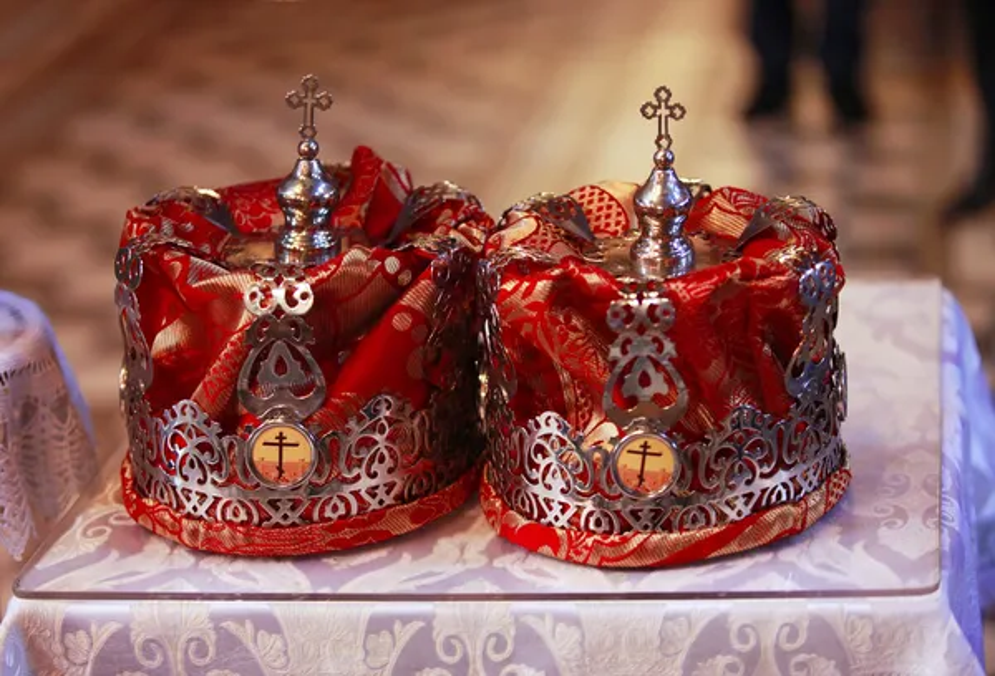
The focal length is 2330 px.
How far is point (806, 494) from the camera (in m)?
1.35
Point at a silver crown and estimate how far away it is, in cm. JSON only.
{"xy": [291, 375], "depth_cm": 132.7}
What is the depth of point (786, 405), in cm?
132.6
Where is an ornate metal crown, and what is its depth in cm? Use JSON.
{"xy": [660, 370], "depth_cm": 128.7}
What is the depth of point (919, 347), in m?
1.63
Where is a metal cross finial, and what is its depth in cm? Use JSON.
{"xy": [664, 115], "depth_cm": 137.0}
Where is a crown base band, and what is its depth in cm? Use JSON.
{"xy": [660, 540], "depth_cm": 131.7}
